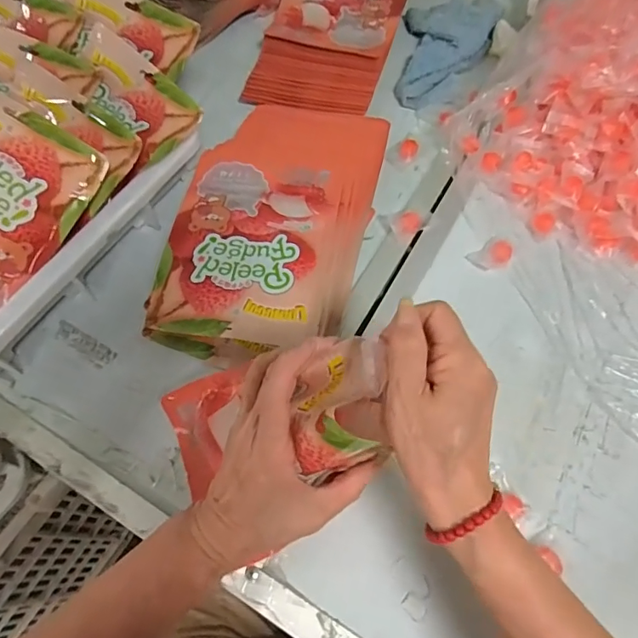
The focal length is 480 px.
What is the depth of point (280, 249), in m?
0.475
